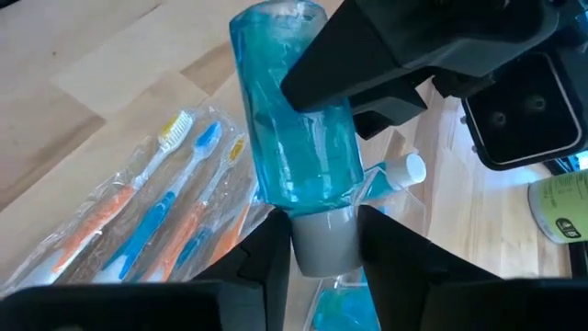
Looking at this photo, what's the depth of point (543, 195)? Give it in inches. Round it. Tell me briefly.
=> The z-distance from the camera to point (543, 195) is 18 in.
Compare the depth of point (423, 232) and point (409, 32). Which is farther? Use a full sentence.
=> Comparing how far point (423, 232) and point (409, 32) are from the camera, the farther is point (423, 232).
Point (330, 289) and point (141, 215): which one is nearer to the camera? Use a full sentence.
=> When point (330, 289) and point (141, 215) are compared by distance to the camera, the closer is point (141, 215).
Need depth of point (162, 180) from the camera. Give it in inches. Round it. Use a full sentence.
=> The estimated depth of point (162, 180) from the camera is 8 in.
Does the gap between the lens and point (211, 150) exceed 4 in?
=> Yes
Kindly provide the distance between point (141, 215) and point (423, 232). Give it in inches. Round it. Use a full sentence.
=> A straight line from point (141, 215) to point (423, 232) would be 11 in long.
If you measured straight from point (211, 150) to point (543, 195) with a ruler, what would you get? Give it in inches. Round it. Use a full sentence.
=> The real-world distance between point (211, 150) and point (543, 195) is approximately 20 in.
